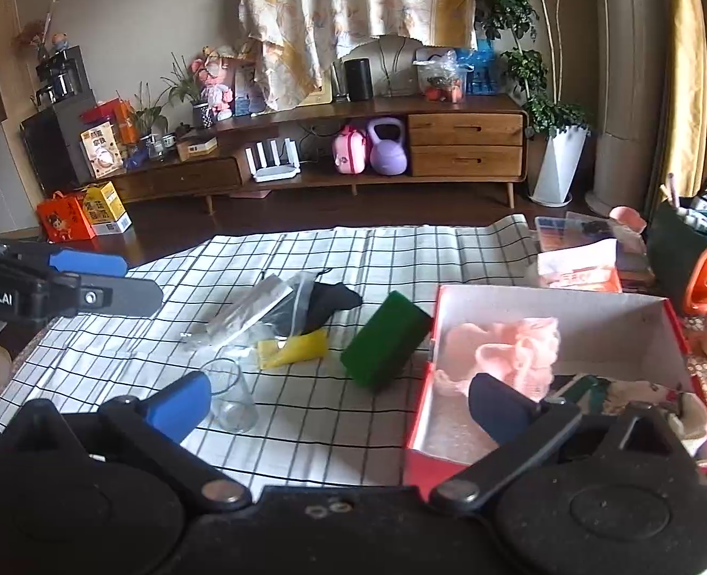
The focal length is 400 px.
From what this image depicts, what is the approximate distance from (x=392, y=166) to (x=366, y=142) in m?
0.17

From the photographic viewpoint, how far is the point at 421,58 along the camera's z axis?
165.4 cm

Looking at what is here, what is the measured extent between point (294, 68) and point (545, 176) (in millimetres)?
1295

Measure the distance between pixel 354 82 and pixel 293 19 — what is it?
1.433 feet

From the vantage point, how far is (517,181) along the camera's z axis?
5.388 feet

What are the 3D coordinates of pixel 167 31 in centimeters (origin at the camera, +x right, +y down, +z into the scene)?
(-103.6, -143.9, 173.1)

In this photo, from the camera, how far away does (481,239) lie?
0.68 meters

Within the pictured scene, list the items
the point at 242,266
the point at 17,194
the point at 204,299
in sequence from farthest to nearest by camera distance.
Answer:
the point at 17,194
the point at 242,266
the point at 204,299

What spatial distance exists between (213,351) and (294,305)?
14.2 centimetres

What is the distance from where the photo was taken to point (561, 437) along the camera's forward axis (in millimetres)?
72

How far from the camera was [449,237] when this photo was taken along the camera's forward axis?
693 millimetres

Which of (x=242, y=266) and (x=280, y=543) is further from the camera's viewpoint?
(x=242, y=266)

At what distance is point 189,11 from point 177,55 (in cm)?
27.3

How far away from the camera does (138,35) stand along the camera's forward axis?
1751 millimetres

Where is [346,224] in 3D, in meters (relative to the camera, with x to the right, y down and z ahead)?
(-0.031, -0.284, 1.788)

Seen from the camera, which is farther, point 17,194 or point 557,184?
point 17,194

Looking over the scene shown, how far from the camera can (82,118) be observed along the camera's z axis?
1937mm

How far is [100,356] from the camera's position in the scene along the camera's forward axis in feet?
1.80

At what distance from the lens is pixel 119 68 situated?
1.89 m

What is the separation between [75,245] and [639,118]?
10.307ft

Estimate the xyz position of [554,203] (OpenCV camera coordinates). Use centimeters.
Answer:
(96.0, -39.6, 170.1)

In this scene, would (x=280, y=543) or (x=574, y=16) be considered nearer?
(x=280, y=543)

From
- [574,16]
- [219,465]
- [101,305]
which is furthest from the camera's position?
[574,16]
